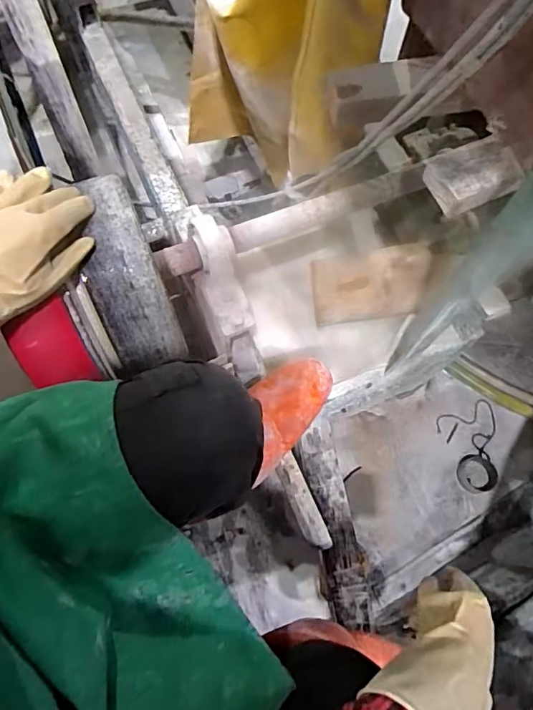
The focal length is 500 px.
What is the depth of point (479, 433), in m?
1.24
